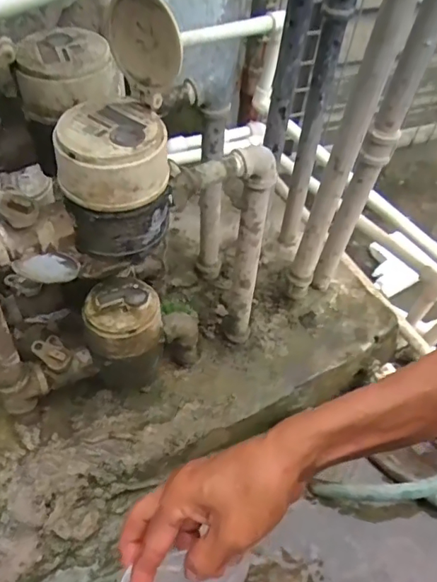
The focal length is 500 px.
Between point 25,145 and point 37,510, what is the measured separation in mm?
385

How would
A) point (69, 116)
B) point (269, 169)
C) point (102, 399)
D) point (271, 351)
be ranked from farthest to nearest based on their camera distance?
point (271, 351) > point (102, 399) > point (269, 169) > point (69, 116)

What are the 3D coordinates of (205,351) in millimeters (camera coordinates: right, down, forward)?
(-18, 82, 675)

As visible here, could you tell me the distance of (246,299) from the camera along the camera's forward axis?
0.623 meters

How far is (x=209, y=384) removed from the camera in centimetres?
65.3

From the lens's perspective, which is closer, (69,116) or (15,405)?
(69,116)

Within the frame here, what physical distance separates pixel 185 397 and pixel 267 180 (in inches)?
12.01

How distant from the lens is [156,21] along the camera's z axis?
1.058 feet

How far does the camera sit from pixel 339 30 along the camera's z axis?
543 millimetres

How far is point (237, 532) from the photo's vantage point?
1.059 feet

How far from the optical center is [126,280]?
55.2 cm

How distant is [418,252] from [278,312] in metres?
0.230

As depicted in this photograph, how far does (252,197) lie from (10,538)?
43.6cm

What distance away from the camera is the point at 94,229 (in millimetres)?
378

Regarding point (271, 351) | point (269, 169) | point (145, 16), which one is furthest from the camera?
point (271, 351)

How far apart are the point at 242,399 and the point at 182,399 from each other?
7.8 cm

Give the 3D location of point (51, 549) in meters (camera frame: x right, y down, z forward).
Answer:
(-0.179, 0.276, 0.540)

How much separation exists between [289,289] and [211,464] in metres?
0.382

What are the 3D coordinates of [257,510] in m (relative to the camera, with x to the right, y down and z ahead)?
(0.024, 0.139, 0.323)

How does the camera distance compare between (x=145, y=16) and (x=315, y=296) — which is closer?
(x=145, y=16)

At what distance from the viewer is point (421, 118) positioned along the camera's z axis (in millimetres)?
1299

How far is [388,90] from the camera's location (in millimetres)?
473

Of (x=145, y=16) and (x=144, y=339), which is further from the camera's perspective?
(x=144, y=339)
